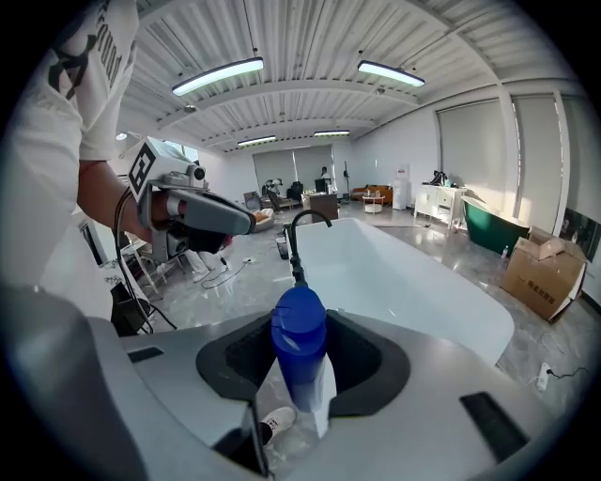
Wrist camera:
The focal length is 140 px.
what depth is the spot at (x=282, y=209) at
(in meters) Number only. 5.87
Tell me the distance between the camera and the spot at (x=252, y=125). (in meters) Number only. 3.27
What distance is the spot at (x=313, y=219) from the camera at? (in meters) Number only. 2.47
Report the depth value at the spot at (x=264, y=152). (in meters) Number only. 5.21
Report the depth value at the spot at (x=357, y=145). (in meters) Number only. 5.36
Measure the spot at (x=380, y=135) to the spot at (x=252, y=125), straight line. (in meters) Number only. 4.19
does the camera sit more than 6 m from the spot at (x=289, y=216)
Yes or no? No
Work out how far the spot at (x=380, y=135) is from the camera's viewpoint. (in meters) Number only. 3.88
